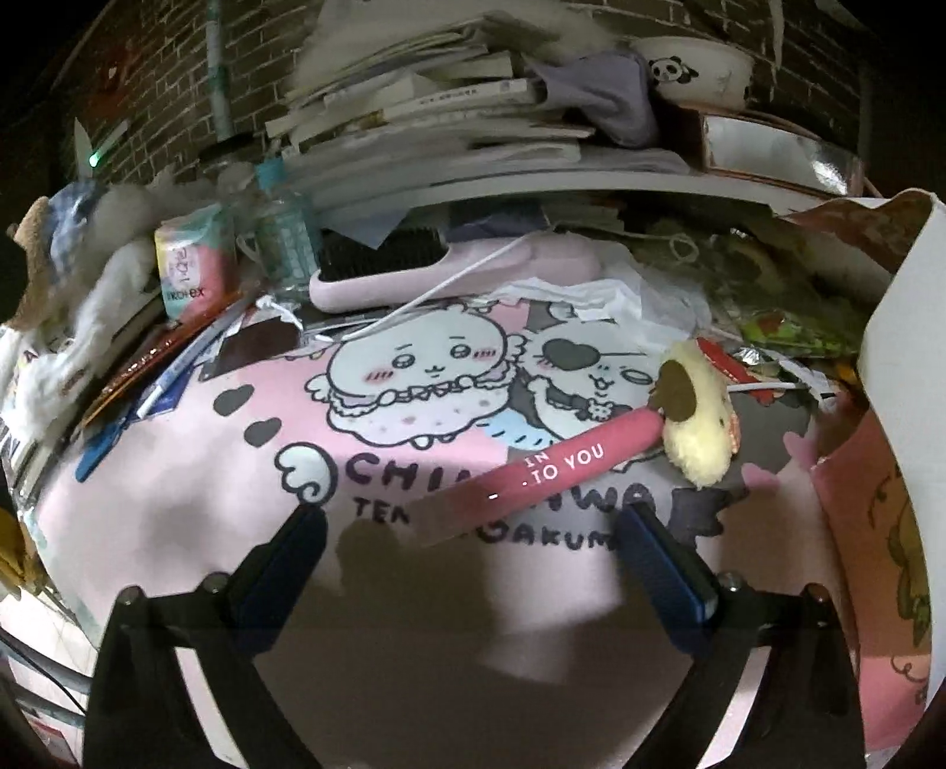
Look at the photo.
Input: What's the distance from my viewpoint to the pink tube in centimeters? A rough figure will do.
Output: Somewhere near 11 centimeters.
